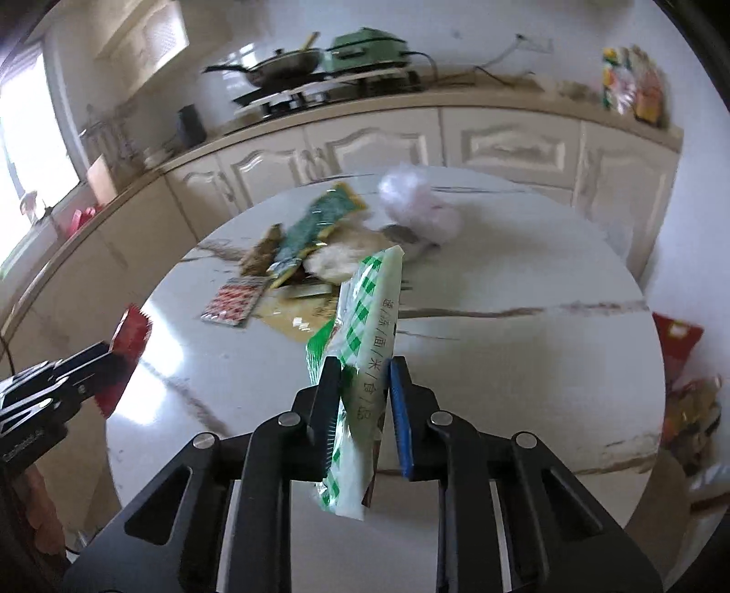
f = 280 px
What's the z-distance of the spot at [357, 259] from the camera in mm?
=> Approx. 207 mm.
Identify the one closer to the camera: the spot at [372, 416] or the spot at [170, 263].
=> The spot at [372, 416].
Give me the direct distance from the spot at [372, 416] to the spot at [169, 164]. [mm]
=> Approx. 1374 mm.
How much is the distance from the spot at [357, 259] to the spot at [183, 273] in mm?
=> Approx. 269 mm.
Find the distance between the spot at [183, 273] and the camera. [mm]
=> Approx. 328 mm.
